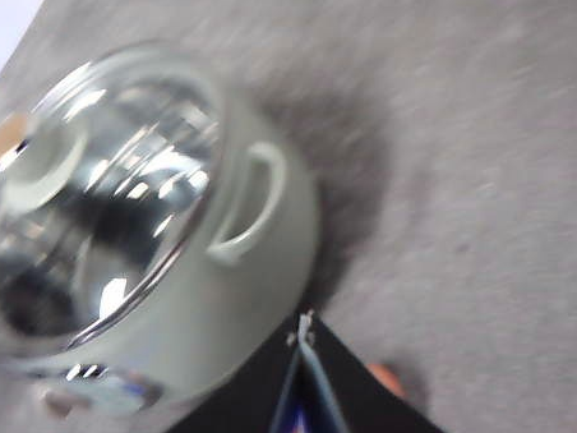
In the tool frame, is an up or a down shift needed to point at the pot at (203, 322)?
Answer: down
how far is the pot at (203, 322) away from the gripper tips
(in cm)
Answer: 22.1 centimetres
